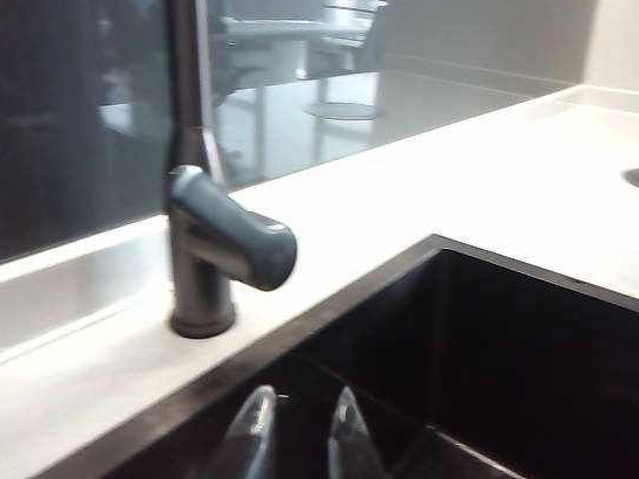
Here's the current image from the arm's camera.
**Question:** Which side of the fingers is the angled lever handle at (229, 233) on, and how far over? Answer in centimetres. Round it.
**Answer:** left by 6 cm

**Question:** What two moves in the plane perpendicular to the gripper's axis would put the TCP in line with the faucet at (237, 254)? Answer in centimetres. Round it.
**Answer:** left by 6 cm, down by 10 cm

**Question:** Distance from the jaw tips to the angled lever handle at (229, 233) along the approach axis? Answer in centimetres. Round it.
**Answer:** 18 cm

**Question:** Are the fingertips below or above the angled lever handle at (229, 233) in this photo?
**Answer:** below

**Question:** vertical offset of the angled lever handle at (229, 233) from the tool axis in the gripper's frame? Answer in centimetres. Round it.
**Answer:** down by 7 cm

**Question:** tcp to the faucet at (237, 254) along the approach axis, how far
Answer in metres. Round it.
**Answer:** 0.19 m

